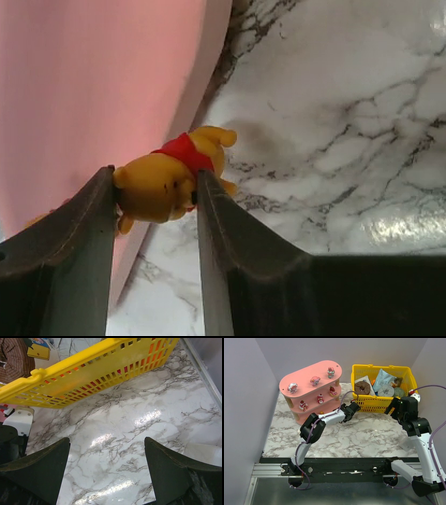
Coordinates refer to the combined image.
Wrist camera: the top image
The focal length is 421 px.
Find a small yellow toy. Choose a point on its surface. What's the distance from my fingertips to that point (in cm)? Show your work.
Where the fingertips would meet: pixel (157, 176), depth ≈ 14.9 cm
Small yellow toy: pixel (153, 183), depth ≈ 13.7 cm
Forward = object depth - fingertip depth = 13.7 - 14.9 = -1.2 cm
Right of the fingertips ≈ -0.1 cm
Down from the fingertips ≈ 0.1 cm
Distance = √(forward² + right² + down²) = √((-1.2)² + (-0.1)² + 0.1²) = 1.2 cm
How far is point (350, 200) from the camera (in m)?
0.159
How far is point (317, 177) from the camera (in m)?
0.166
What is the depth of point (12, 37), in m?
0.272
